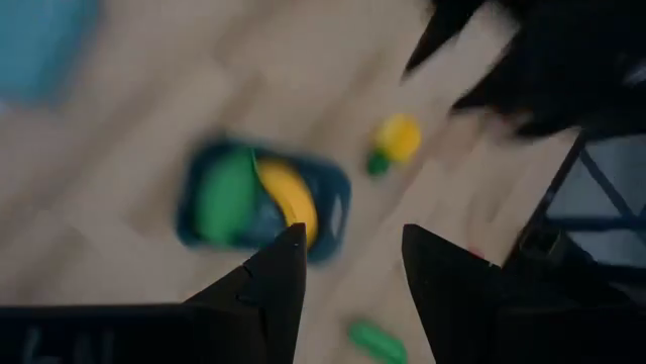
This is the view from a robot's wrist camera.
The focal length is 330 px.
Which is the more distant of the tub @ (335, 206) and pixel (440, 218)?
Pixel (440, 218) is the more distant one.
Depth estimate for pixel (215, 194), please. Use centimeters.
About 29.2 centimeters from the camera.
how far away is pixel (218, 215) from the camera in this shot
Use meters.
0.293 meters, roughly.
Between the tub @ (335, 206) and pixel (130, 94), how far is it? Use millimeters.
It comes to 226 millimeters.
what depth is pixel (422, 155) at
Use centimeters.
42.1 centimeters, roughly.
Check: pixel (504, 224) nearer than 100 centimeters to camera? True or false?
True.
